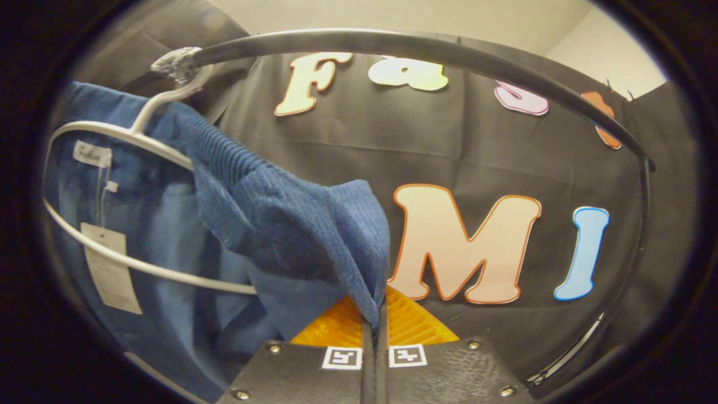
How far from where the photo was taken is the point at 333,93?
63.3 centimetres

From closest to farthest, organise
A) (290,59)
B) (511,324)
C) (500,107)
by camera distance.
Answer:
(511,324) → (500,107) → (290,59)

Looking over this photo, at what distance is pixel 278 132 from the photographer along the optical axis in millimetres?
675

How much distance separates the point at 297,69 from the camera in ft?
2.34

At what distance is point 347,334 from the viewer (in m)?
0.08

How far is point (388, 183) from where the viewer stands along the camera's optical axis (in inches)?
20.23

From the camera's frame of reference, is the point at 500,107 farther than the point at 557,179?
Yes

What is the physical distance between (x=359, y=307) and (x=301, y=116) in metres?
0.70

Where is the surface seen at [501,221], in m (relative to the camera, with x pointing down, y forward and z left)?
(0.052, 0.405, -0.313)

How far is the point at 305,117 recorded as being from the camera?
0.65m

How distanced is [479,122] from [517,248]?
37.0cm

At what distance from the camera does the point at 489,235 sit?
1.345ft

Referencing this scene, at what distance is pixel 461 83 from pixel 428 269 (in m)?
0.59

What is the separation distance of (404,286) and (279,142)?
0.60 meters

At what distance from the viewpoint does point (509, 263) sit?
0.39 metres

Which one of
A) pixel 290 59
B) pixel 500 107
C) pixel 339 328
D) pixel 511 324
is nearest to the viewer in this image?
pixel 339 328

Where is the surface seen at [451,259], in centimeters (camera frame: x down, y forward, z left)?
(14.4, 43.0, -19.8)

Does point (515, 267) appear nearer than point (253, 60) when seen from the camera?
Yes

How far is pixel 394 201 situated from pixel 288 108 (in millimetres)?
533

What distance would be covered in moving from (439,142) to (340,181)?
0.898ft

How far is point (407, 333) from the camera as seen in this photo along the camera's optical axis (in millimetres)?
81

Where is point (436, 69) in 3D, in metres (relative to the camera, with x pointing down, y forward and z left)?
(-0.470, 0.533, -0.235)

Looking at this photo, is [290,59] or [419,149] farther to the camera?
[290,59]
